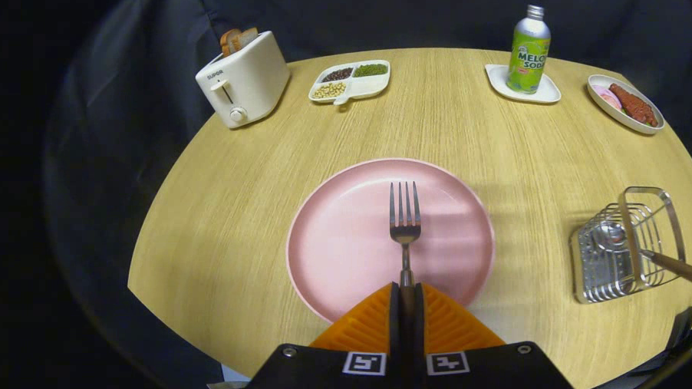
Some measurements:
Relative to the camera, the plate at <339, 244> sits at a depth of 269 mm.
In camera coordinates, the surface at <260, 71> has a depth of 415 mm.
The surface at <323, 157> lies at roughly 367 mm from the camera.
